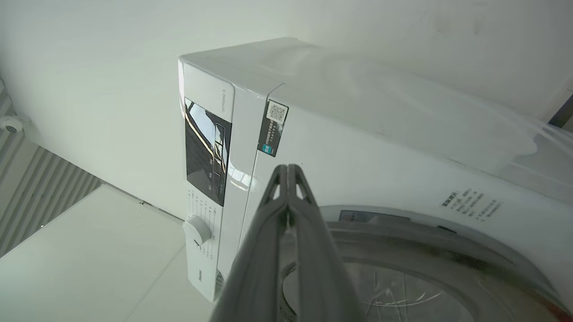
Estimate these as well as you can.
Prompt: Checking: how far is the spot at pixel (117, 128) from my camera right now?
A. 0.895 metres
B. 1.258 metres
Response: B. 1.258 metres

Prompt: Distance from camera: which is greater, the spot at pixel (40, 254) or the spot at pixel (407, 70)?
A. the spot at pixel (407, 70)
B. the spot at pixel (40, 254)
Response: B. the spot at pixel (40, 254)

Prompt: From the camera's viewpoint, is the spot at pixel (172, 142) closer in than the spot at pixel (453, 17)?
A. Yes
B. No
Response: B. No

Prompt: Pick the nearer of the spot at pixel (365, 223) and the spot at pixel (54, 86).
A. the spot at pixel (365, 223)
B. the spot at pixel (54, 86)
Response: A. the spot at pixel (365, 223)

